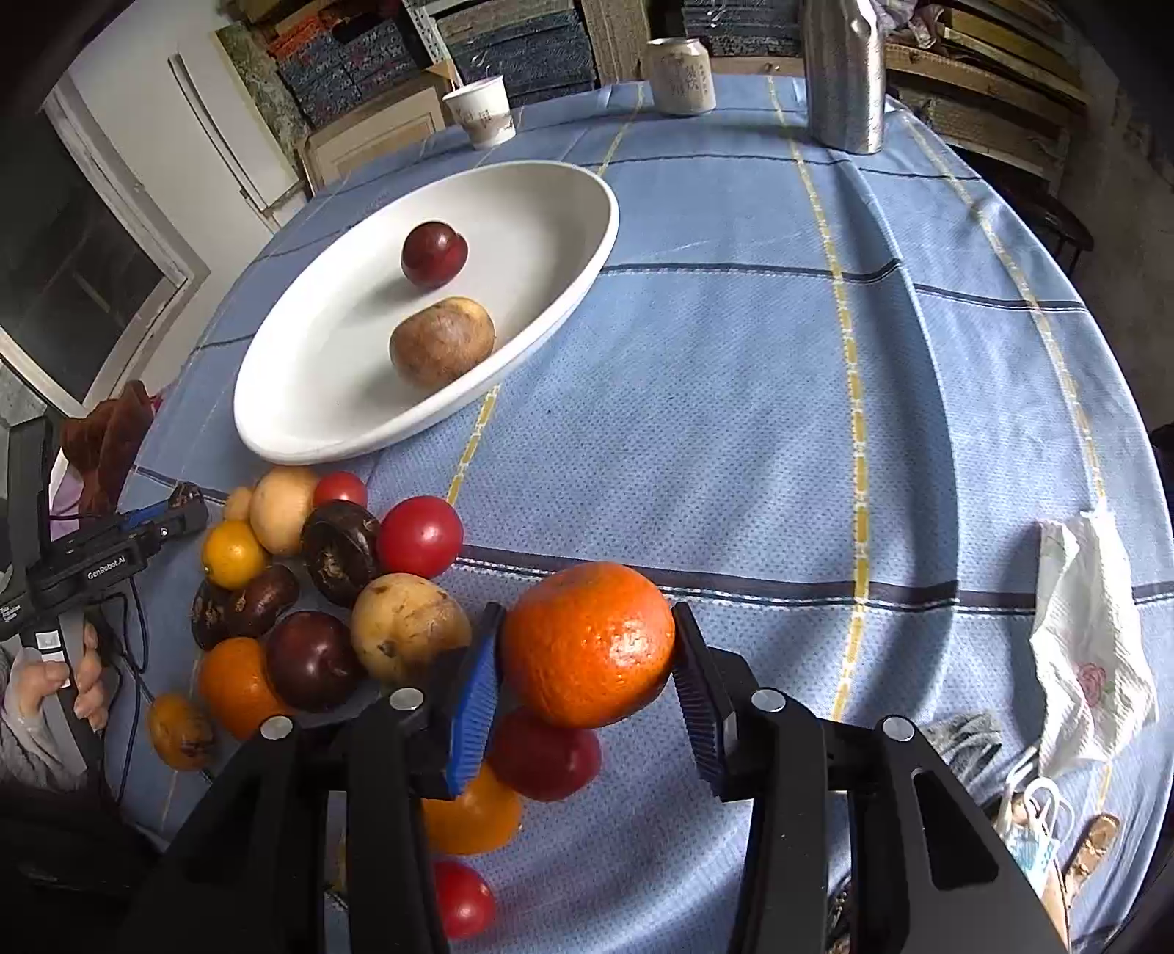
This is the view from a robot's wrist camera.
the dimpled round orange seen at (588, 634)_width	1.6 in
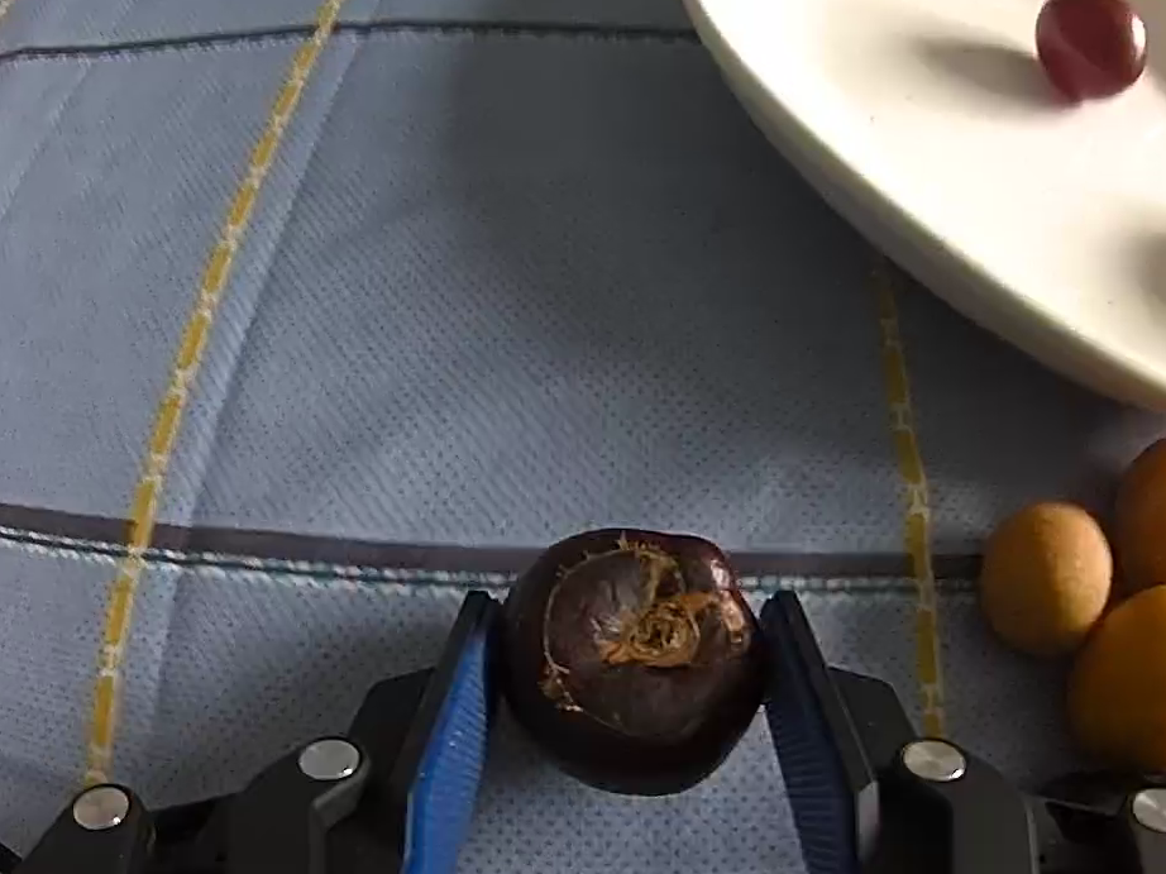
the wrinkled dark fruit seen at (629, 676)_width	1.4 in
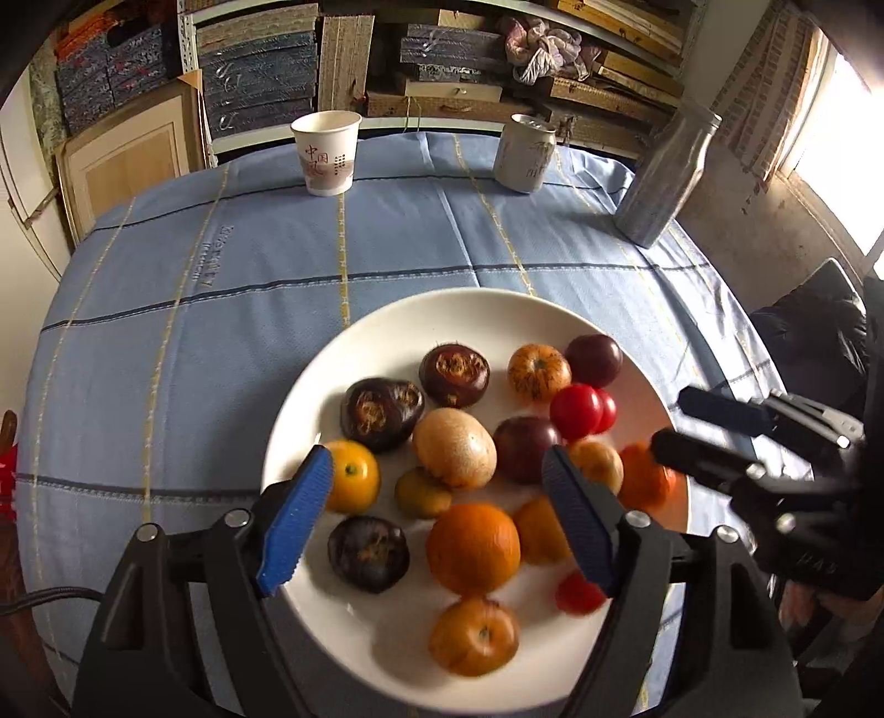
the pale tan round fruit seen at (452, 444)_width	1.7 in
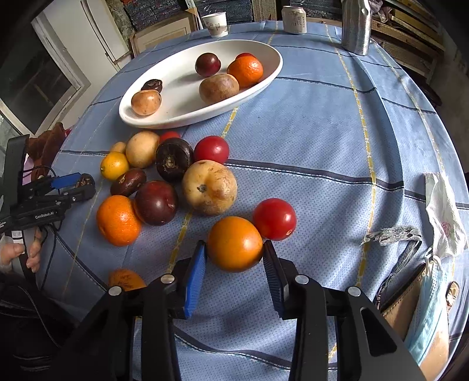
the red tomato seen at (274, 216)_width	1.2 in
